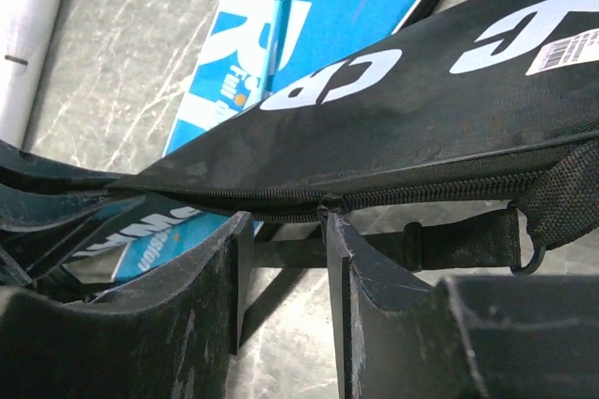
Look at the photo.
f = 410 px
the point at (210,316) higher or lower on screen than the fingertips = lower
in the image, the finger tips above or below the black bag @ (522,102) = below
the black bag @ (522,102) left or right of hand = right
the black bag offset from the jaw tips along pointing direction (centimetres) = 3.0
